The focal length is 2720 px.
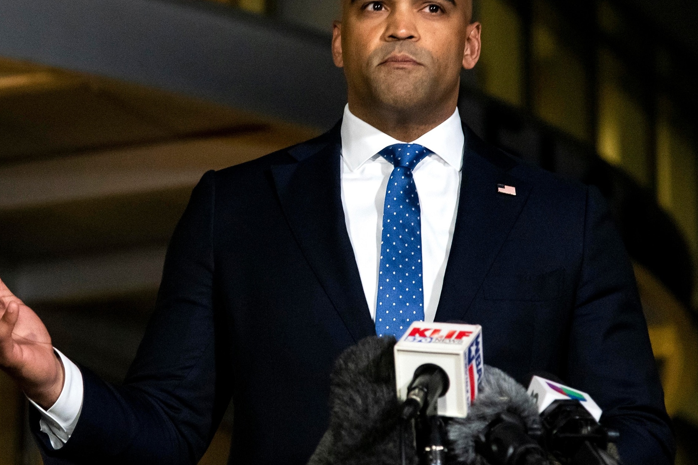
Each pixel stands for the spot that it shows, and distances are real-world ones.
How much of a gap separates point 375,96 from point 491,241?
0.41 m

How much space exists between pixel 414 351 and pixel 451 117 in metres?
1.93

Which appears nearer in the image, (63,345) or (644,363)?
(644,363)

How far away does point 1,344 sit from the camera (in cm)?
412

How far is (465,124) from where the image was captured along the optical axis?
18.8 feet

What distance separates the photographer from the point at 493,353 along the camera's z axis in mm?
4961

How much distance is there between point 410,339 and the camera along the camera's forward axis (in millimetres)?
3728

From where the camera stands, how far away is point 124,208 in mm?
17987

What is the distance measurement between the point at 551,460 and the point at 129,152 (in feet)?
42.3

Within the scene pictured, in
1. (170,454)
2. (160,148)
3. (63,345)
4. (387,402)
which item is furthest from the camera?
(63,345)

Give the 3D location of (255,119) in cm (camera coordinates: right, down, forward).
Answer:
(-51, -62, 1495)

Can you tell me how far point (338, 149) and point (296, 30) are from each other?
9.57m

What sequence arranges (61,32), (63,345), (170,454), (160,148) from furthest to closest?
(63,345), (160,148), (61,32), (170,454)

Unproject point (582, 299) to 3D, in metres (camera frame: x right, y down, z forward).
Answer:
(0.44, 0.13, 5.18)

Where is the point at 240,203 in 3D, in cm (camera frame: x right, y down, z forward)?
(-22, -6, 553)

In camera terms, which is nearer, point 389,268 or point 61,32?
point 389,268

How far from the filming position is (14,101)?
14.8 meters

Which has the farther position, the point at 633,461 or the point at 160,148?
the point at 160,148

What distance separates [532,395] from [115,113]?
11.4m

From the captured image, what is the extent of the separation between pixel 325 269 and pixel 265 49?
9.75 m

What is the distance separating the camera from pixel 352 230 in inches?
209

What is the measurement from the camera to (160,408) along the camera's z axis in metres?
5.00

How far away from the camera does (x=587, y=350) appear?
5.06 m
